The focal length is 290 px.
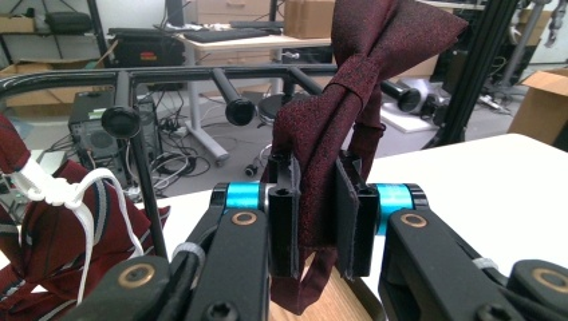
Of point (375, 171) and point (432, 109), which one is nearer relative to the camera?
point (375, 171)

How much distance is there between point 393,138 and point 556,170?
1.599 m

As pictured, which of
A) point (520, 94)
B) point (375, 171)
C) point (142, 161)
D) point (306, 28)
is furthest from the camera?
point (520, 94)

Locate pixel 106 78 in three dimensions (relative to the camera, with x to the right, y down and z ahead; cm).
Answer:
(-8.4, -3.9, 13.7)

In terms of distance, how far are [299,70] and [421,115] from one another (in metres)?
2.424

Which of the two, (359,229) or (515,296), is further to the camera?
(359,229)

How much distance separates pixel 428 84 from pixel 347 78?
103.83 inches

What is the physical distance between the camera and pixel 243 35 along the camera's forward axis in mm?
1370

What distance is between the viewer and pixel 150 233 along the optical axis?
0.644 feet

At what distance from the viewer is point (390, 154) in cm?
184.8

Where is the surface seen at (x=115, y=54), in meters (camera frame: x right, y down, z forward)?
(-1.309, -0.829, 2.245)

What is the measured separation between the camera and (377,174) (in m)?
0.458

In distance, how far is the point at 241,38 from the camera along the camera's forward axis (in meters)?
1.369

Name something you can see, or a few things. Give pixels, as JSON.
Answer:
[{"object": "bow tie", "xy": [335, 134]}]

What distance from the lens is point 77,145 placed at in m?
1.205

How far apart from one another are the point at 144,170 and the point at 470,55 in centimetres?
143.7

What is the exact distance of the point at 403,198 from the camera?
7.9cm

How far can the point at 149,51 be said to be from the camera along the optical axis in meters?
2.311
